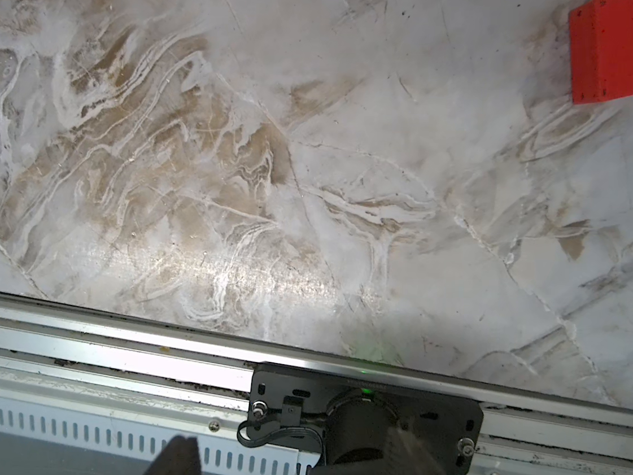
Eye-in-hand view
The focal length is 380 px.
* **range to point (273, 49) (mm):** 277
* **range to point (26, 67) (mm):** 283
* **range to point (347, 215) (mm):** 304
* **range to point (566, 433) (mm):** 341
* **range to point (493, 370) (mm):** 331
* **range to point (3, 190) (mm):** 305
